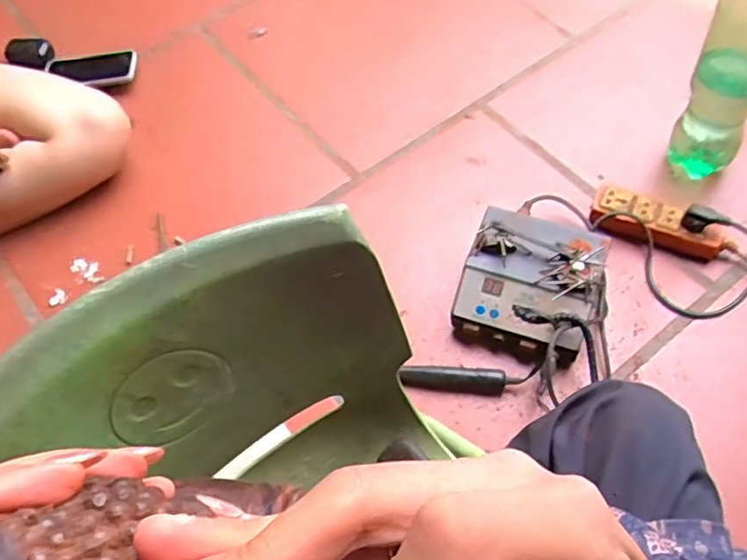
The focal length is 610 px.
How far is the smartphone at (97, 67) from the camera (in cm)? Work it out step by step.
Opposite edges: (45, 70), (137, 59)
Actual size across the line of sight ≈ 15.9 cm
Apparent size = √((137 − 45)² + (70 − 59)²) = 93 px
Depth = focal length × actual size ÷ apparent size = 610 × 15.9 ÷ 93 = 104.3 cm
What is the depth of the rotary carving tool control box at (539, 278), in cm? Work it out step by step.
Opposite edges: (462, 269), (605, 313)
Actual size across the line of sight ≈ 20.0 cm
Apparent size = √((605 − 462)² + (313 − 269)²) = 150 px
Depth = focal length × actual size ÷ apparent size = 610 × 20.0 ÷ 150 = 81.3 cm
